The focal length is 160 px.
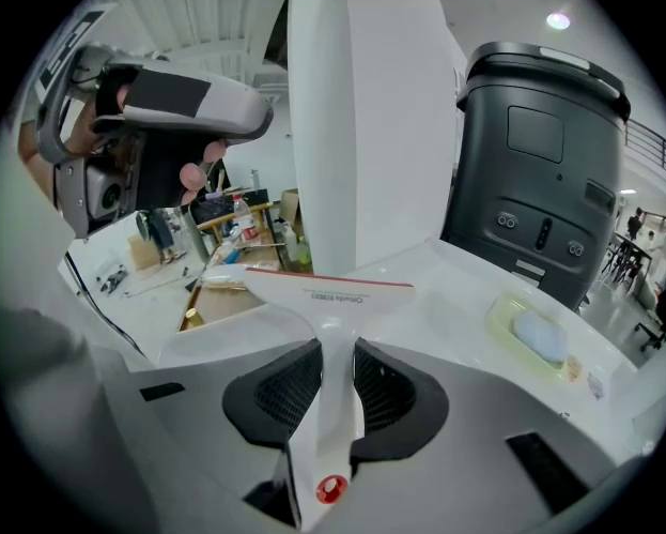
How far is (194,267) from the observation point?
174.5cm

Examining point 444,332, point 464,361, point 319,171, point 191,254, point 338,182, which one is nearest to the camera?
point 464,361

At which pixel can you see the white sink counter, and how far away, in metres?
[437,278], 0.213 metres

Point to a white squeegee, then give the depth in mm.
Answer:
[329,294], 115 mm

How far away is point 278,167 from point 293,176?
15.68 inches

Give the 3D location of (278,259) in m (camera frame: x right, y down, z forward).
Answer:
(-0.188, -0.025, 0.542)

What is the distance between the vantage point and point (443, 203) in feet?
0.89

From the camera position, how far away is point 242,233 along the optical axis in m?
0.62

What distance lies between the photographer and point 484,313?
15.7 centimetres

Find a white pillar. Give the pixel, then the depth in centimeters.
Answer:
[362, 118], 13.2 centimeters

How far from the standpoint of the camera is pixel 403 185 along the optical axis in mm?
202

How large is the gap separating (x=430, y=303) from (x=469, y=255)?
152 mm

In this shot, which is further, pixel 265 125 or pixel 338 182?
pixel 338 182

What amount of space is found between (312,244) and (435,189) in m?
0.29

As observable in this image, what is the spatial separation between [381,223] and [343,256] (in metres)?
0.08

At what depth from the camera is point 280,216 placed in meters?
1.57

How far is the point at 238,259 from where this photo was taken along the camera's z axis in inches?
22.53

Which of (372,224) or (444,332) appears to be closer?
(444,332)

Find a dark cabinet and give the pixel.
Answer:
[543,162]

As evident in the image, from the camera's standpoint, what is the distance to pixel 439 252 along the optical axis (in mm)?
263

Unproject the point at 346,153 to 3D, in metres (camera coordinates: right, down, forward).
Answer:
(0.016, -0.131, 0.163)
